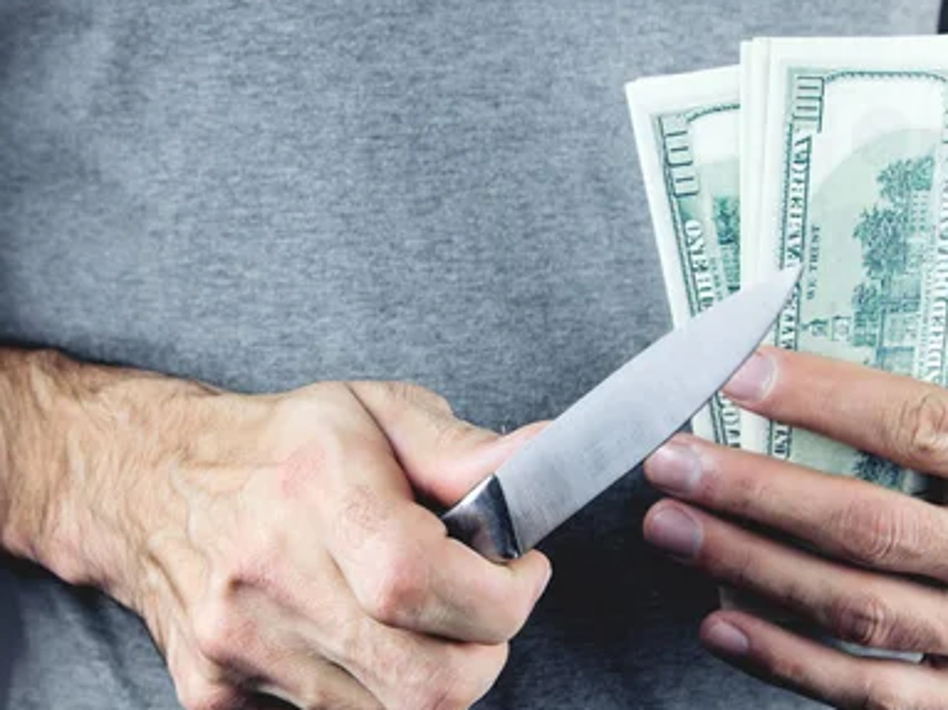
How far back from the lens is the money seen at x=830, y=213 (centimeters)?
Approx. 42.1 cm.

